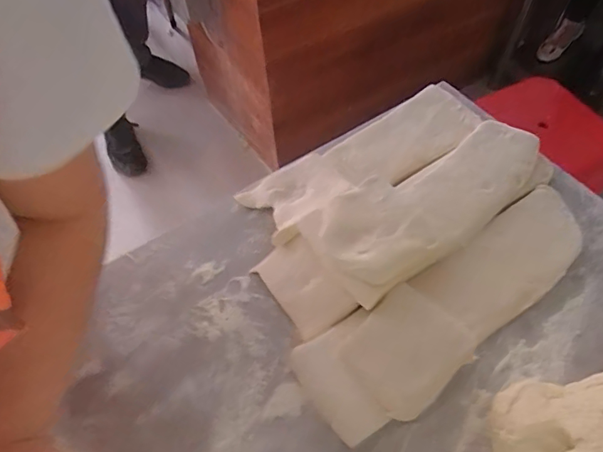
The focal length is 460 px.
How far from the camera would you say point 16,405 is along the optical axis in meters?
0.389

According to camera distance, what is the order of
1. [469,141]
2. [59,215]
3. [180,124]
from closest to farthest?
1. [59,215]
2. [469,141]
3. [180,124]

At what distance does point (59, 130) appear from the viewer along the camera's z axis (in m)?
0.323

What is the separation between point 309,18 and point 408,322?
1037mm

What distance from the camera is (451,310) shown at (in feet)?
1.564

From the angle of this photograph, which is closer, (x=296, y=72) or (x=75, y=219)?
(x=75, y=219)

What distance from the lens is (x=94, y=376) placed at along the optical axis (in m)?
0.482

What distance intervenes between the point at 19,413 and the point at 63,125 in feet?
0.783

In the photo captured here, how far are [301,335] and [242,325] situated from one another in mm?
67

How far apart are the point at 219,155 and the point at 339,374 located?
61.28 inches

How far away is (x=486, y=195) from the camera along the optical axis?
571 millimetres

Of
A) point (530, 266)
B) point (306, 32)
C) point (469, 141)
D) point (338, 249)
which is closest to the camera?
point (338, 249)

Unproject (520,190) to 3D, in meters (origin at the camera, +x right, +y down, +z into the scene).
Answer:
(0.290, -0.048, 0.584)

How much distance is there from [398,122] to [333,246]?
0.290 meters

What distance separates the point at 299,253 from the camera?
0.509 meters

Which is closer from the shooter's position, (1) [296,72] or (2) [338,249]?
(2) [338,249]

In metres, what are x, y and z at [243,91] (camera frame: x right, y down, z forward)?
(-0.165, -0.394, 1.414)

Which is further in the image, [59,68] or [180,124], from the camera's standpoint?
[180,124]

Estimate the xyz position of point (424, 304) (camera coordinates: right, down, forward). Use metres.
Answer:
(0.131, 0.084, 0.473)

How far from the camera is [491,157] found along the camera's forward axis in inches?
23.91

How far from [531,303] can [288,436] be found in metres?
0.311

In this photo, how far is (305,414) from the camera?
0.449m

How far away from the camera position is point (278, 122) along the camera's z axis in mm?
1536
